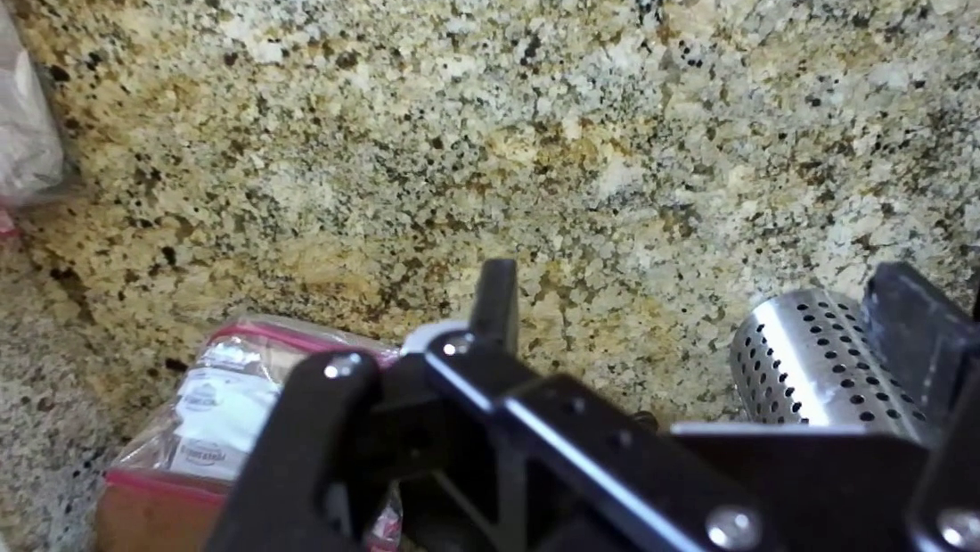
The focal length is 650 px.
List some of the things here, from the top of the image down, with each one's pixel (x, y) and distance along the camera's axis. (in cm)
- clear plastic bag: [33, 163]; 44.6 cm
- perforated metal cylinder: [801, 357]; 44.8 cm
- clear plastic bag: [186, 458]; 45.6 cm

